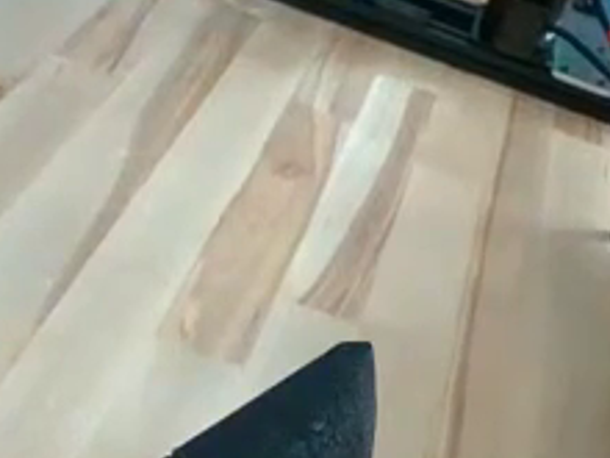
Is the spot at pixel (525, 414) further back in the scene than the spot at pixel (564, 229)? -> No
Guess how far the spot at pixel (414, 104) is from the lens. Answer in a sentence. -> The spot at pixel (414, 104) appears at a camera distance of 0.622 m.
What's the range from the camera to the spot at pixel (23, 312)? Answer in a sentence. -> In this image, the depth of the spot at pixel (23, 312) is roughly 0.426 m.
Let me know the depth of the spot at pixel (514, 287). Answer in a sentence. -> The camera sees the spot at pixel (514, 287) at a depth of 0.503 m.
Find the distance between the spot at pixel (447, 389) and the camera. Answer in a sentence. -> In camera coordinates, the spot at pixel (447, 389) has a depth of 0.438 m.
